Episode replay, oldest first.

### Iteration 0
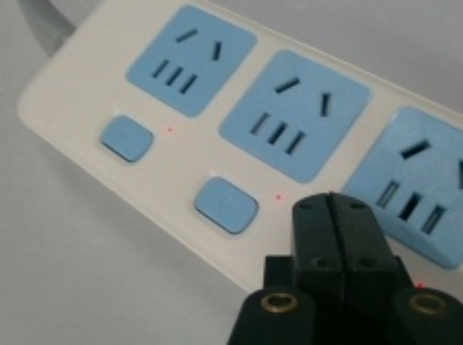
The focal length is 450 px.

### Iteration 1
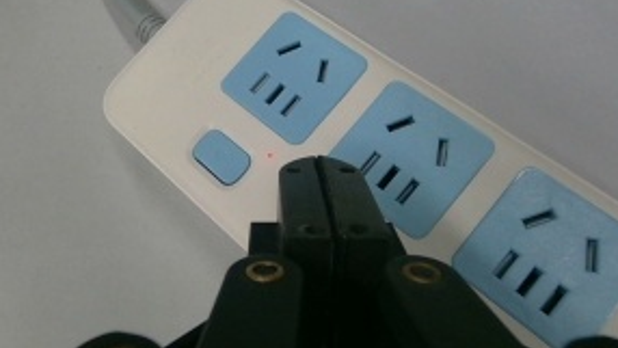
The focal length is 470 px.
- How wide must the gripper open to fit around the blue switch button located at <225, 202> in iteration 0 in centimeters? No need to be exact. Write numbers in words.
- One centimetre.
